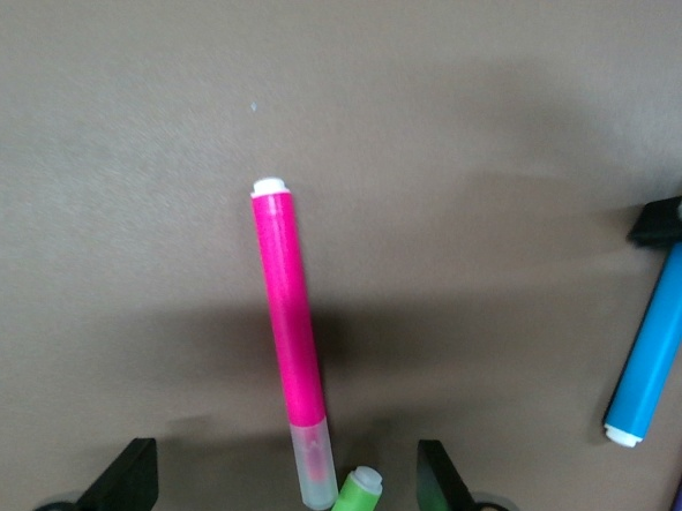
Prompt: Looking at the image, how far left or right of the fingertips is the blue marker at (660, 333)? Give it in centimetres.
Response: right 16.0 centimetres

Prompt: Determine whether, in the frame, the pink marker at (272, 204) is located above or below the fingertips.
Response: above

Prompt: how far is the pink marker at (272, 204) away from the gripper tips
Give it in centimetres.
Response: 9.0 centimetres

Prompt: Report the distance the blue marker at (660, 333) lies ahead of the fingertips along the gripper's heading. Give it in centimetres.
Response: 3.2 centimetres

